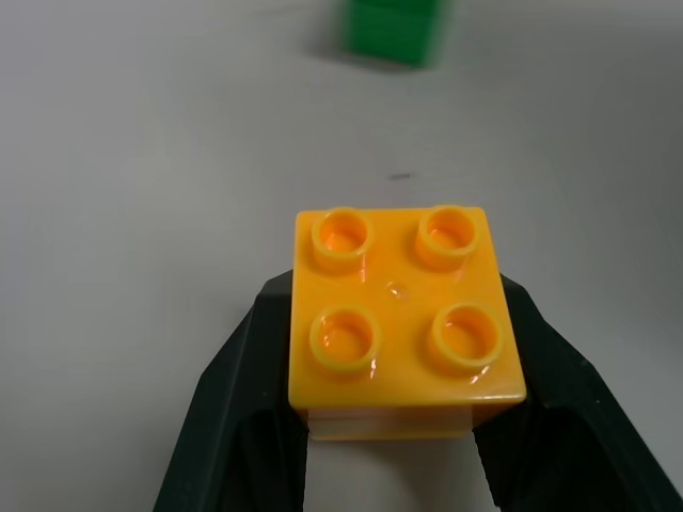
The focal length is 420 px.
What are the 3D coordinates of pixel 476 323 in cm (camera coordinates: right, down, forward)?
(2.0, 1.0, 6.4)

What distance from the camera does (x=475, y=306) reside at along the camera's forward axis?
63mm

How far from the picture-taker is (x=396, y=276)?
0.07 metres

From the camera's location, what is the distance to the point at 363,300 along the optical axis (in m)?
0.07

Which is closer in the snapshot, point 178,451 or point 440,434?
point 178,451

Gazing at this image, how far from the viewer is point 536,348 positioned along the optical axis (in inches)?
2.68

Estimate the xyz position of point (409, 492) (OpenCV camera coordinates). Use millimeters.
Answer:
(14, 48, 85)

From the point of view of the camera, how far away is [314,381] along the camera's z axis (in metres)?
0.06

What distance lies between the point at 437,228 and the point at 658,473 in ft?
0.15

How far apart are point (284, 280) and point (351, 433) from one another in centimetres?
3.2

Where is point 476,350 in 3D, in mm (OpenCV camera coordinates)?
(20, 14, 64)

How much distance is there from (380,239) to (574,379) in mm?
37

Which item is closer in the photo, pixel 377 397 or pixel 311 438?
pixel 377 397

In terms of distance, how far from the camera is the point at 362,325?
2.51 inches

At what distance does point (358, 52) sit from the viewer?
14.9cm

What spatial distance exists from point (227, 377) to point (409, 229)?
1.52 inches

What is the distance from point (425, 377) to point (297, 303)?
2.3cm

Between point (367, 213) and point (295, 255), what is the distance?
0.01 m

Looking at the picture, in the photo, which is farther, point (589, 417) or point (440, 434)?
point (440, 434)

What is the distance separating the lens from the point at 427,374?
0.204 ft

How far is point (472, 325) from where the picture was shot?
0.07 metres
